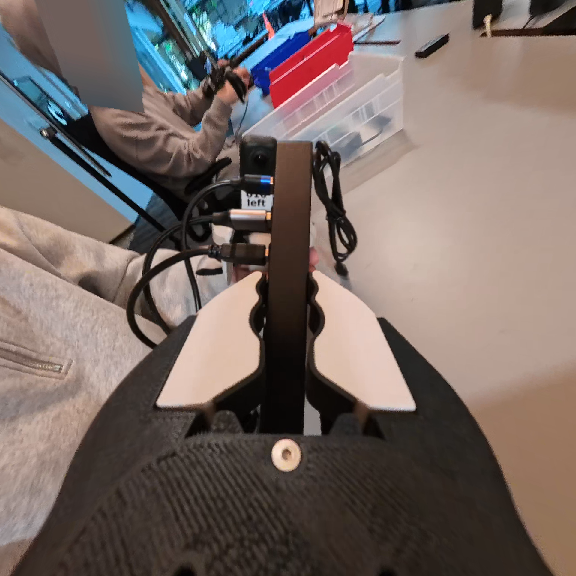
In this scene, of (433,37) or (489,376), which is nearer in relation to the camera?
(489,376)

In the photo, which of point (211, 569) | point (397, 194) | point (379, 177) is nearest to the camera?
point (211, 569)

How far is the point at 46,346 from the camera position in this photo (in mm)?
252

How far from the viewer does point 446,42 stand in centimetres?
53.9

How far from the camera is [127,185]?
3.74m

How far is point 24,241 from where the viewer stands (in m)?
0.28

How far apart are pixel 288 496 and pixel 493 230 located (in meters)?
0.32

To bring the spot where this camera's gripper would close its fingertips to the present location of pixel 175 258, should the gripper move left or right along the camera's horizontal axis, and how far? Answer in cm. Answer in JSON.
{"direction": "left", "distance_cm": 8.4}

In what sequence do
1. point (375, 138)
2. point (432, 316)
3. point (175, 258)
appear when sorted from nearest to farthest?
point (175, 258)
point (432, 316)
point (375, 138)

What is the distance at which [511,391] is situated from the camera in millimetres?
182

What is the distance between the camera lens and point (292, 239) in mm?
127

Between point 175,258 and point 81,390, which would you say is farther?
point 81,390

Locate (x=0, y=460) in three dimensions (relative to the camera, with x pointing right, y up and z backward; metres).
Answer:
(-0.219, -0.132, -0.184)

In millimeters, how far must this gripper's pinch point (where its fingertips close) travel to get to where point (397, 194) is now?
295

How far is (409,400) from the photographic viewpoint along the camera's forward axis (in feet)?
0.22

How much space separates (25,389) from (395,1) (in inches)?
205.38

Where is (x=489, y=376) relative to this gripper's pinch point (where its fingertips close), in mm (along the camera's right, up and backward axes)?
(161, -78, -47)

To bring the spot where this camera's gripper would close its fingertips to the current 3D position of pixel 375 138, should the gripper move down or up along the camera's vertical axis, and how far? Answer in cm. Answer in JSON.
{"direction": "up", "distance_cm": 26.6}

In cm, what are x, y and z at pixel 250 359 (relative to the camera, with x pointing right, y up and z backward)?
(-1.2, -2.3, -7.7)

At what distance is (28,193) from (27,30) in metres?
3.24

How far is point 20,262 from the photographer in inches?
9.96

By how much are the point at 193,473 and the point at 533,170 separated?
0.41 metres

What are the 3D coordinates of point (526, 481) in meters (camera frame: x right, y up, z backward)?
(0.153, -0.124, -0.155)

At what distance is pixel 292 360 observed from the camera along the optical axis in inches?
4.76

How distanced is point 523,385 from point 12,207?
4.34 m

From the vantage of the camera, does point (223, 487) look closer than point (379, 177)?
Yes

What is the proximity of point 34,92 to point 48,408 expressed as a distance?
4691 mm
